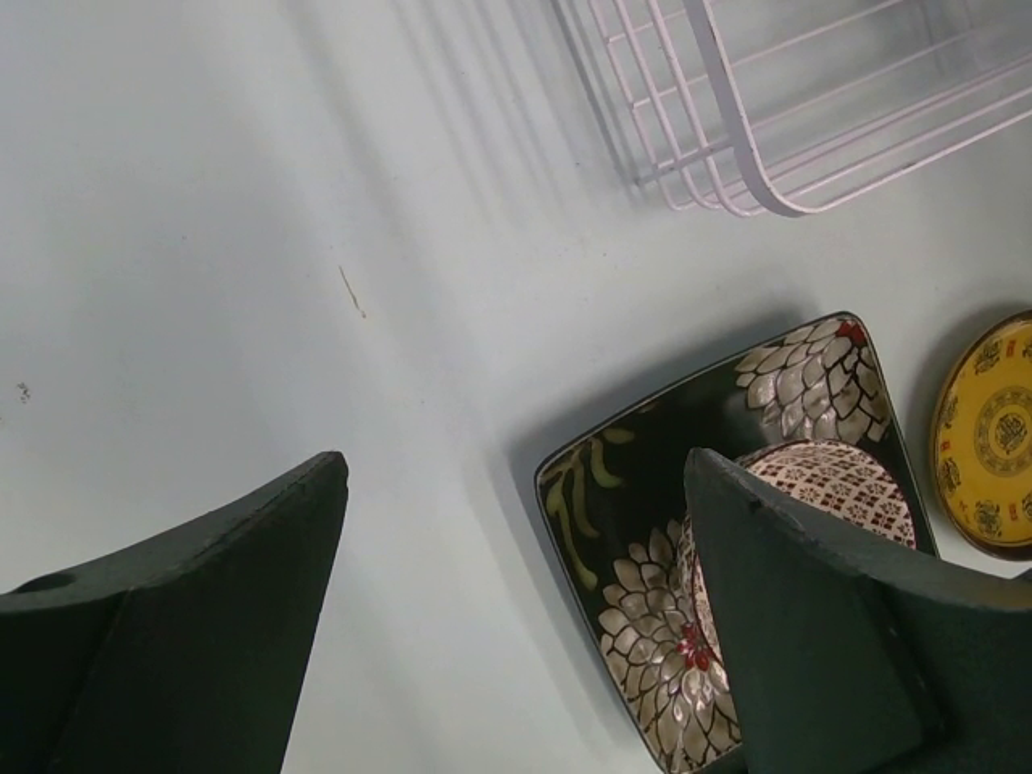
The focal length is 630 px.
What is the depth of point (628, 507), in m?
0.316
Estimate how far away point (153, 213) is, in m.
0.258
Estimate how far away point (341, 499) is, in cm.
14.8
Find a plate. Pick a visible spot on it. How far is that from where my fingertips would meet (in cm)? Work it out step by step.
Where the fingertips would meet: pixel (513, 466), depth: about 14.9 cm
Plate: pixel (984, 415), depth: about 37.1 cm
Forward = object depth - fingertip depth = 37.1 - 14.9 = 22.2 cm
Right of the fingertips: about 27.7 cm
Down from the fingertips: about -0.4 cm
Total distance = sqrt(forward^2 + right^2 + down^2) = sqrt(22.2^2 + 27.7^2 + (-0.4)^2) = 35.5 cm
